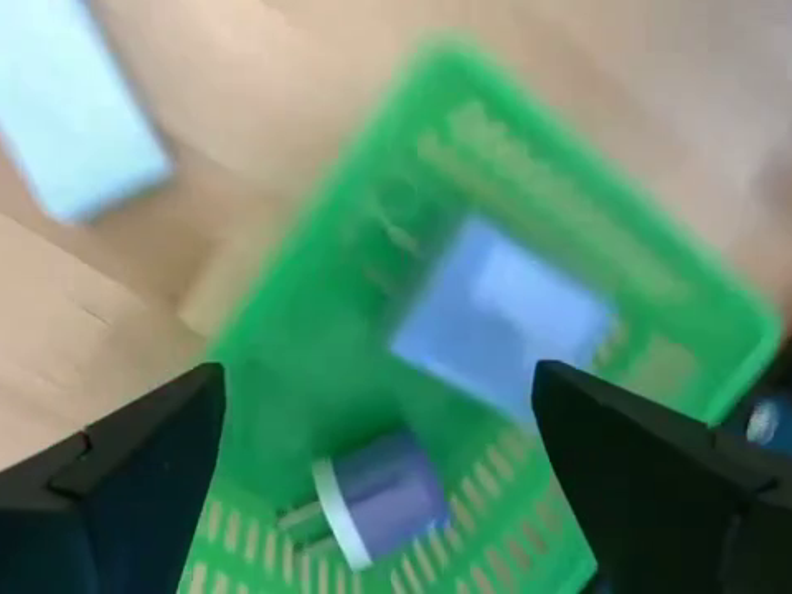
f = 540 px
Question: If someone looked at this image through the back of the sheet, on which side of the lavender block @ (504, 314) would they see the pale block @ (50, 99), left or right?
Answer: Right

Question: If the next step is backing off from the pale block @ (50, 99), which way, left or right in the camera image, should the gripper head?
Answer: Right

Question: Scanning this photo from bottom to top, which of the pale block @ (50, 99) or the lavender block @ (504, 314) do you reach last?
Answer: The pale block

